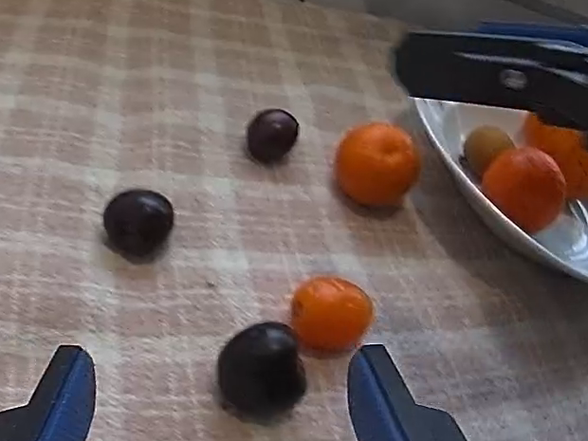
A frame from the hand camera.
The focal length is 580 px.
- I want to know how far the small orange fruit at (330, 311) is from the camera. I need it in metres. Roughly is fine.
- About 0.18 m.
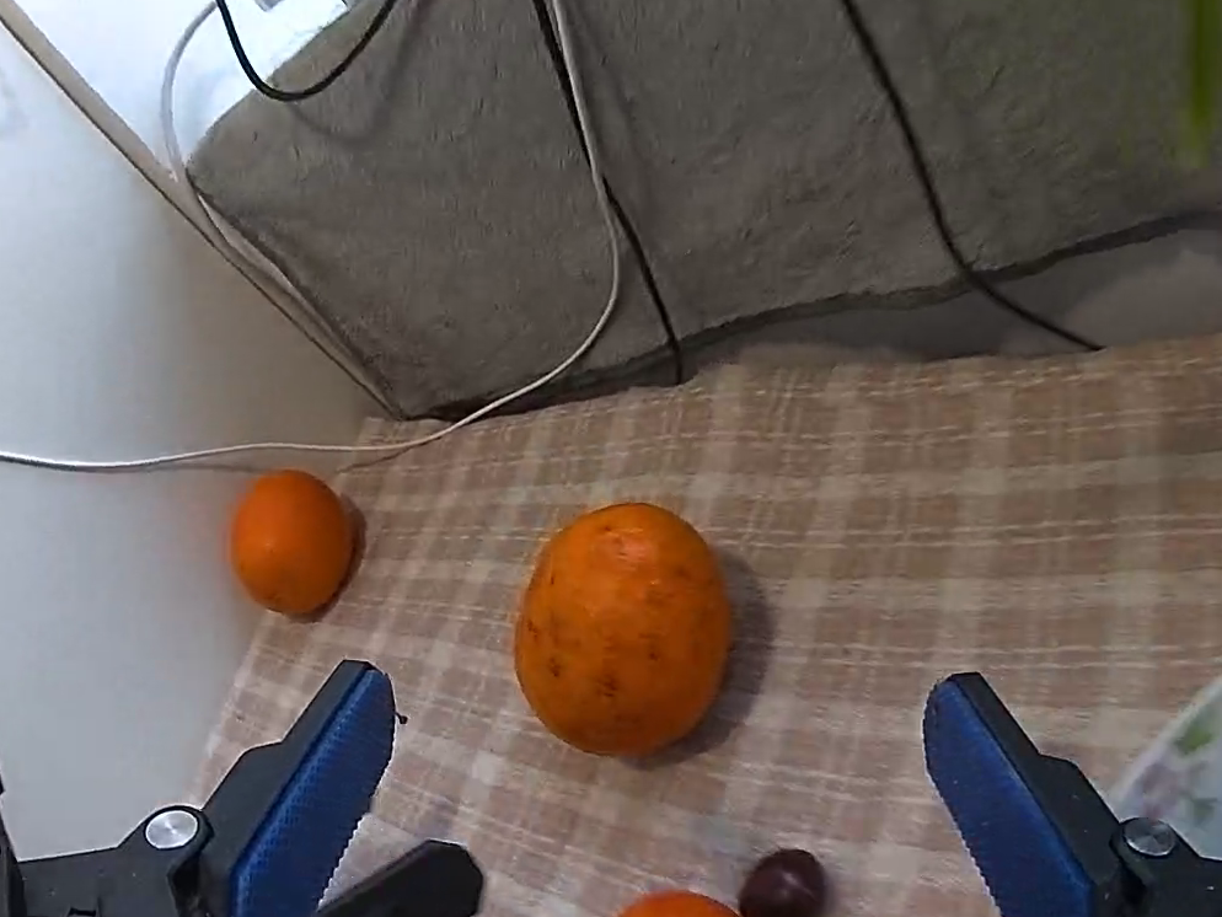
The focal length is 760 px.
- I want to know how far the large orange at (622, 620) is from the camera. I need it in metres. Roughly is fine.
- About 0.18 m.
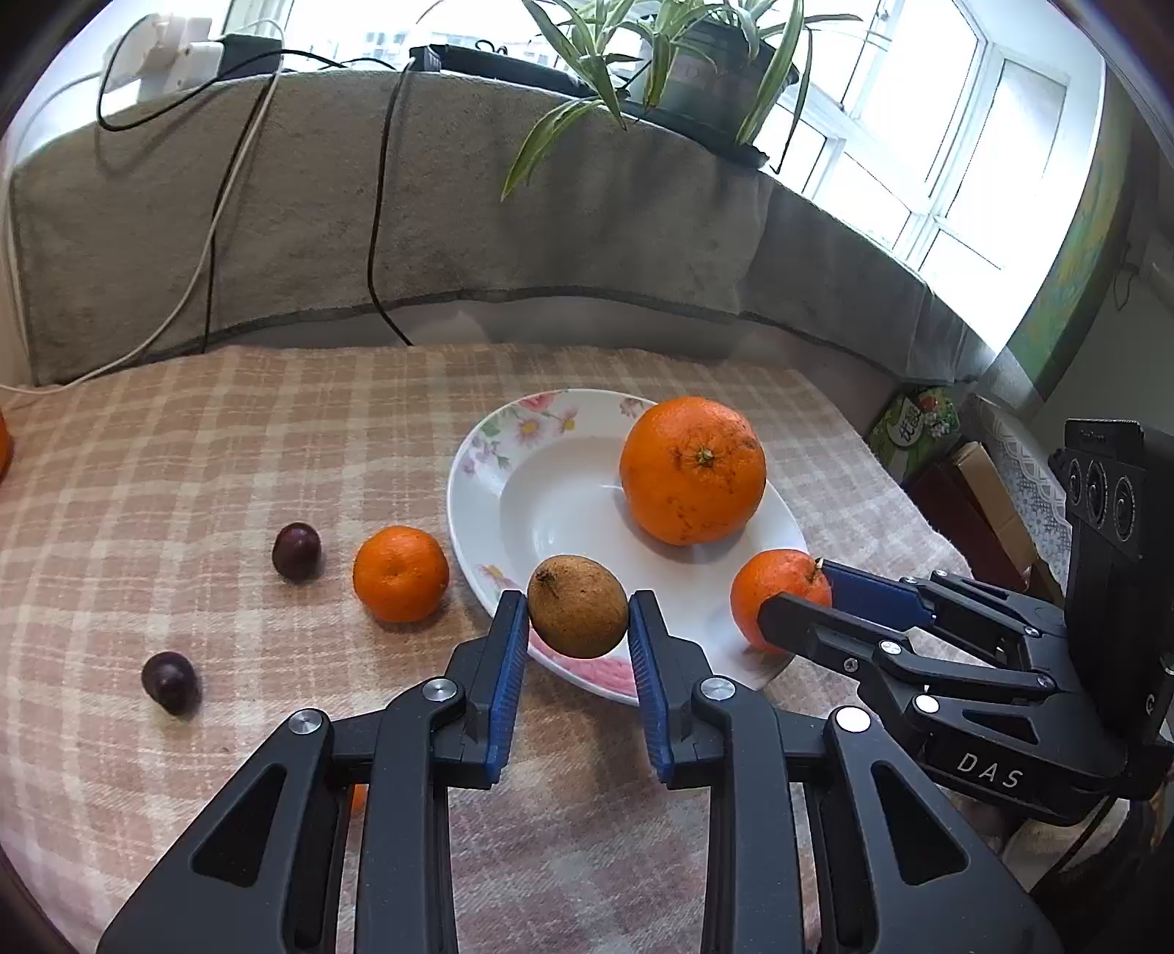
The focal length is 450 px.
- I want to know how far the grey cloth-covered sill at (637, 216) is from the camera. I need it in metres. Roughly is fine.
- About 0.30 m.
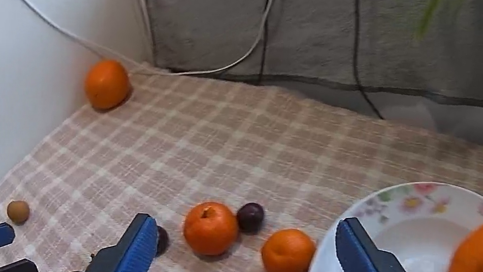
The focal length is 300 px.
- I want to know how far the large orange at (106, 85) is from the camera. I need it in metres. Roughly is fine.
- About 0.38 m.
